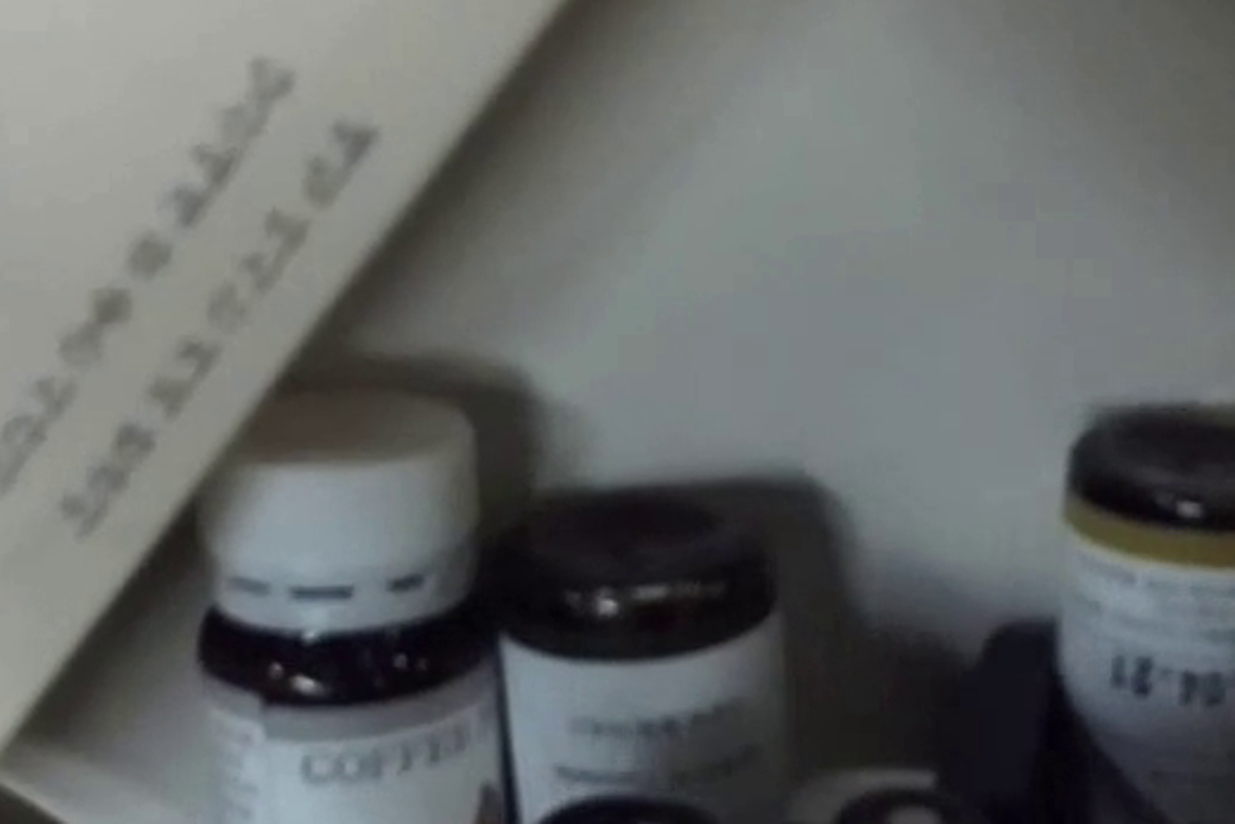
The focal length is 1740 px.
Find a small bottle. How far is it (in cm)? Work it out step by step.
Pixel: (343, 635)
Edges: (221, 751), (498, 725)
Size in pixels = √((498 - 221)² + (751 - 725)²) = 278 px
Physical size ≈ 2.1 cm
Distance = focal length × physical size / size in pixels = 1740 × 2.1 / 278 = 13.1 cm
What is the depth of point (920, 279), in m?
0.152
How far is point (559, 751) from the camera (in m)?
0.143
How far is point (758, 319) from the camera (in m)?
0.151
